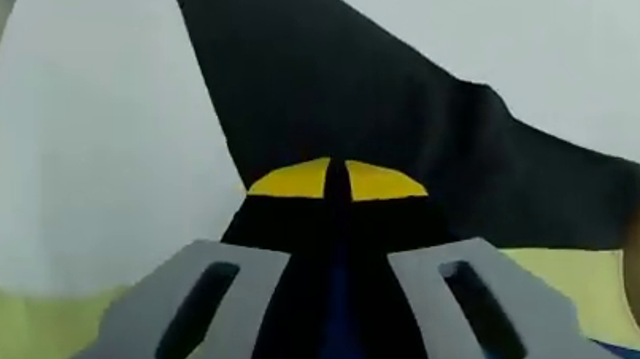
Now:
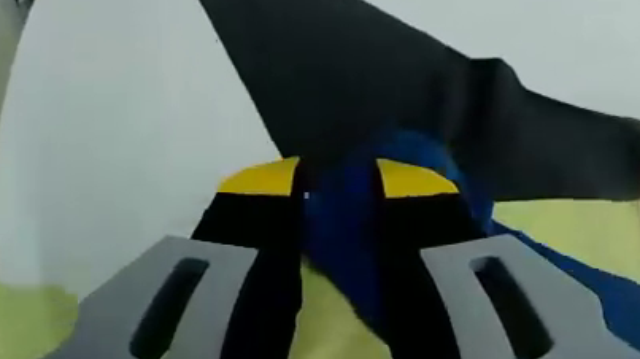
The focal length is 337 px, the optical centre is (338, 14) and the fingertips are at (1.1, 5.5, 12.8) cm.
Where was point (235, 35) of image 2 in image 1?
[209, 34]
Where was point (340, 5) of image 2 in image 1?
[319, 6]
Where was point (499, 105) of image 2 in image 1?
[483, 139]
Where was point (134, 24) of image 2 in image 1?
[111, 18]
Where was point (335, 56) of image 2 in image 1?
[307, 65]
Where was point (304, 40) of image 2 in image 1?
[276, 44]
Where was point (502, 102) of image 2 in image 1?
[487, 135]
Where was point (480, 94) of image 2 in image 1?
[464, 124]
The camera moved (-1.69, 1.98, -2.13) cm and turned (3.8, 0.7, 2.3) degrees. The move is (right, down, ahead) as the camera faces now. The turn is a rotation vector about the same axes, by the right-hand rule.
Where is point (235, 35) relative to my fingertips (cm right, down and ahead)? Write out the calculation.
Same point in image 1: (209, 34)
Lens distortion: too large to triangulate
Depth by eye ~ 24.2 cm
Right of the camera ~ -7.7 cm
Down from the camera ~ 1.6 cm
Offset = (right, down, depth) - fingertips = (-7.7, 1.6, 24.2) - (1.1, 5.5, 12.8) = (-8.8, -3.9, 11.4) cm
If I closed now, would that point be between the fingertips? no
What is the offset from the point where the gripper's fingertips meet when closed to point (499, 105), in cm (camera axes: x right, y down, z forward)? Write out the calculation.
Same point in image 1: (483, 139)
Lens distortion: large, but it has little effect on this depth
Corrected for the turn = (483, 139) rotated by (-3.8, -0.7, -2.3) degrees = (487, 158)
Parallax in y = 158 - 105 = 53 px
Pixels from centre = 158 - 14 = 144 px
Depth = (focal length * move down - pixels from centre * move ahead) / parallax = (337 * 1.98 - 144 * (-2.13)) / 53 = (667.26 - (-306.72)) / 53 = 973.98 / 53 = 18.4 cm
Right of the camera ~ 9.8 cm
Down from the camera ~ 5.6 cm
Offset = (right, down, depth) - fingertips = (9.8, 5.6, 18.4) - (1.1, 5.5, 12.8) = (8.7, 0.1, 5.6) cm
If I closed now, would that point be between the fingertips? no
